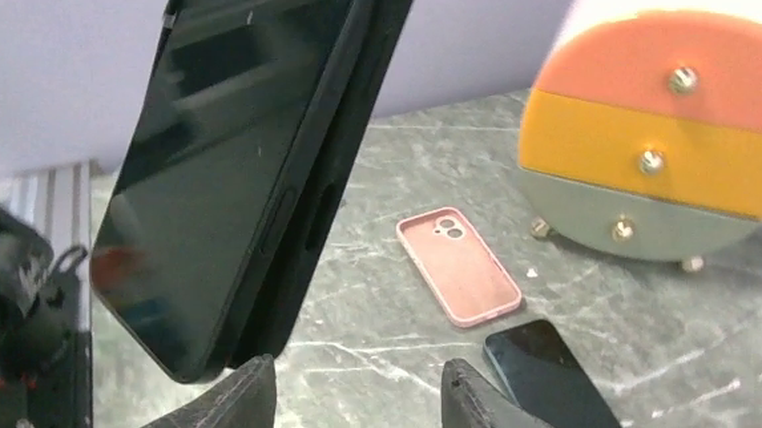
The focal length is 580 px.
In the gripper's forward direction, the gap from the tips to the pink phone case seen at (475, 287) measures 297 mm.
Centering the tool tip on the pink phone case calls for a sideways translation of 98 mm to the right.
